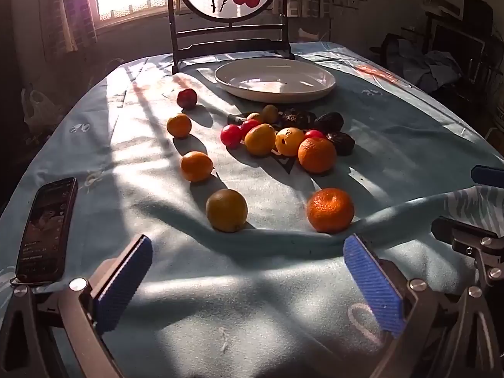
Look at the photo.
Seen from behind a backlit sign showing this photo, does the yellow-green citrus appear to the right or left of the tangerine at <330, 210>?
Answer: right
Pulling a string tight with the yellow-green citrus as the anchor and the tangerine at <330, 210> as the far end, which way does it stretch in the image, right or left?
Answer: right
